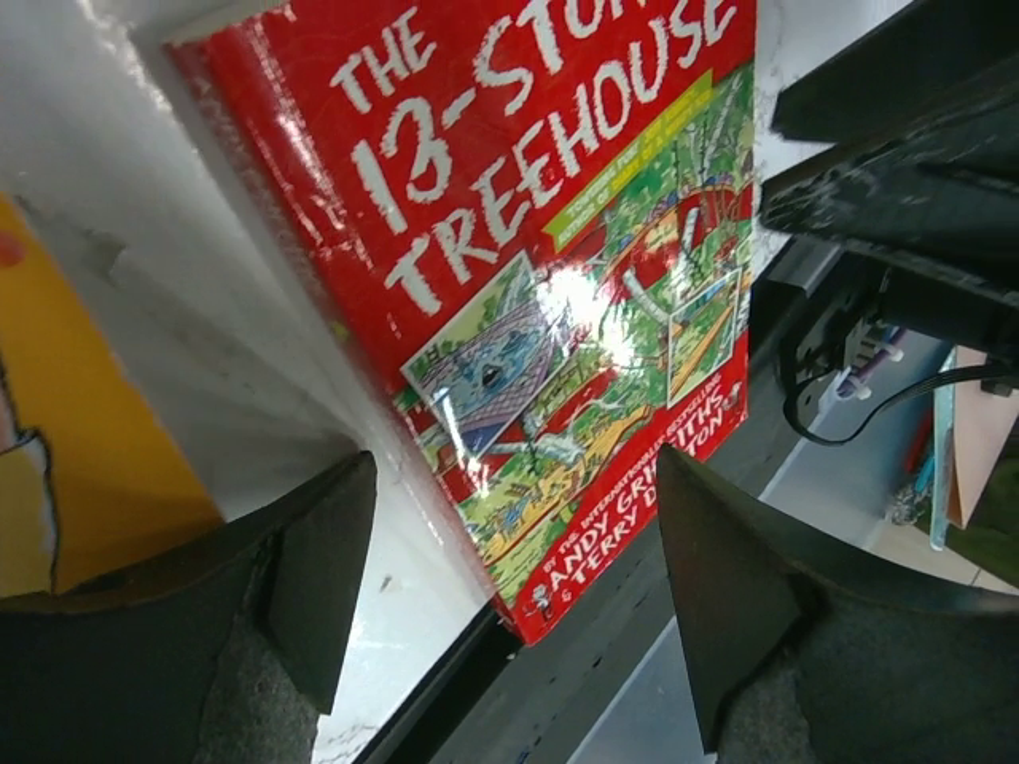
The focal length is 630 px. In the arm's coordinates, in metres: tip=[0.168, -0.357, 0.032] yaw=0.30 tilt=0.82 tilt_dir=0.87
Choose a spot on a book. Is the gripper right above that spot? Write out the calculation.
Book: at (503, 187)
Spot straight below the gripper: (487, 447)
Gap right in the image ~ 0.003 m
Gap up in the image ~ 0.063 m
Image right, in the arm's axes = (cos(yaw), sin(yaw)) = (cos(0.30), sin(0.30)) = (0.955, 0.296)
Image up, in the arm's axes = (-sin(yaw), cos(yaw)) = (-0.296, 0.955)
Move = gap right * image right + gap up * image up = 0.003 * (0.955, 0.296) + 0.063 * (-0.296, 0.955) = (-0.016, 0.061) m
Target = tip + move = (0.168, -0.357) + (-0.016, 0.061) = (0.152, -0.296) m
Length of the move = sqrt((-0.016)**2 + 0.061**2) = 0.063 m
Lined up (within 0.02 m)? 0.063 >= 0.02, so no
